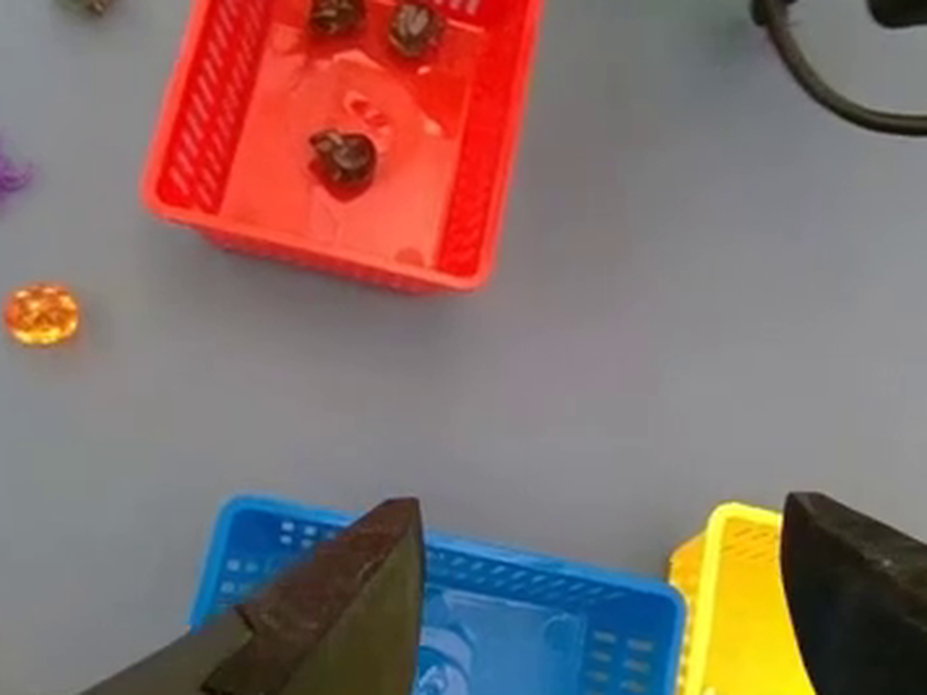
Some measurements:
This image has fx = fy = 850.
**What left-right shift would put the TCP in line with the yellow basket near (748, 675)? Roughly is fine. Spell it out.**
right by eight centimetres

**my fingertips and the blue basket near (475, 693), less than 10 centimetres apart? True or false?**
false

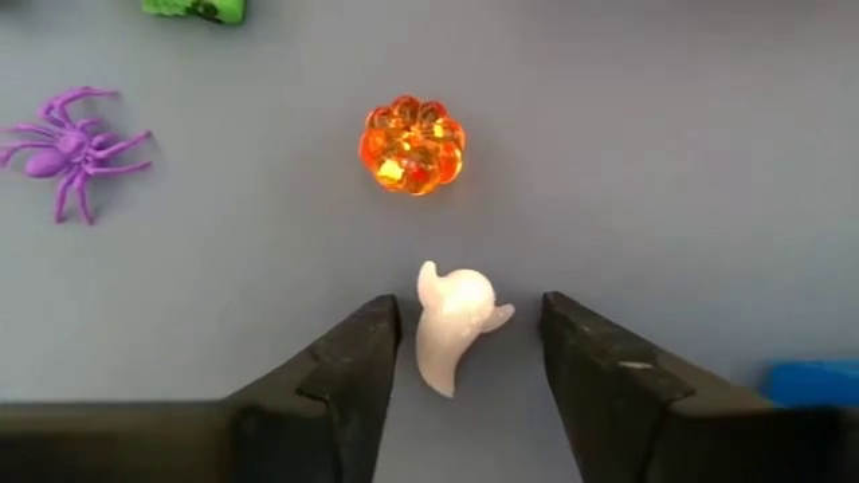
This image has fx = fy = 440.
**What left-right shift would put the TCP in line with the purple spider near (67, 145)? Roughly is fine. Spell it out.**
left by nine centimetres

**my fingertips and the orange pumpkin trinket near (412, 142), less than 8 centimetres apart? True or false?**
true

